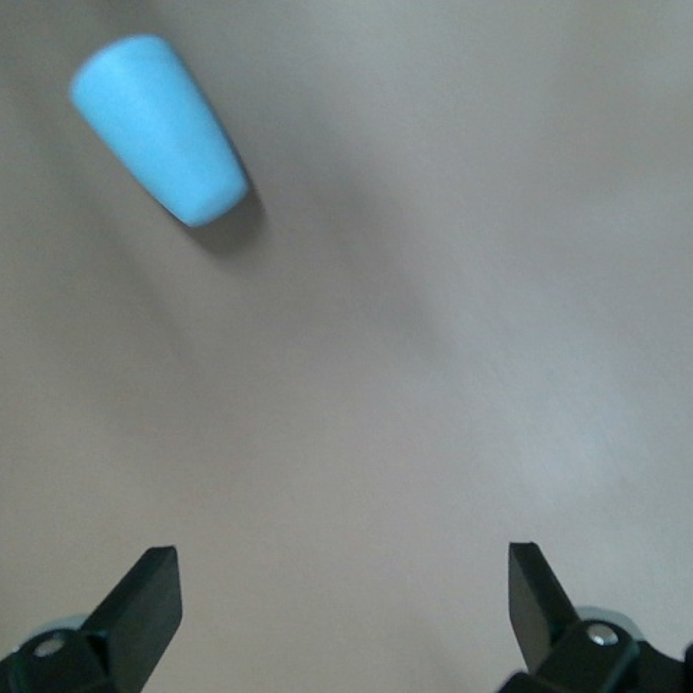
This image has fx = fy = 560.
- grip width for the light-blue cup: 7.0 centimetres
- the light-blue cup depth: 35.4 centimetres
